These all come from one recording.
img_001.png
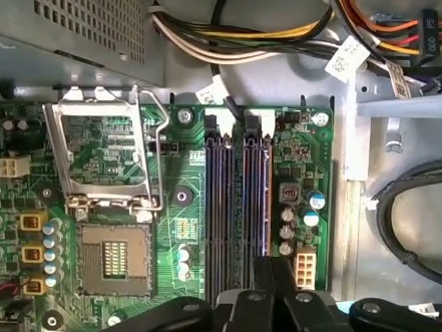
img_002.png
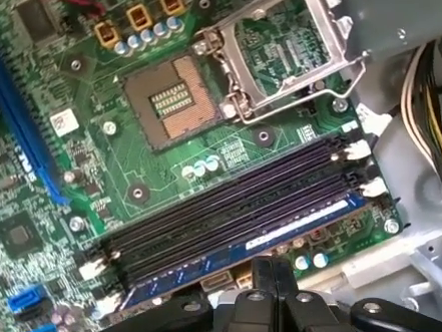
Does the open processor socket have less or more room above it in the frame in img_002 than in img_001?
Less.
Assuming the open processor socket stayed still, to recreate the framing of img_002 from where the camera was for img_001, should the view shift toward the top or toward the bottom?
Toward the bottom.
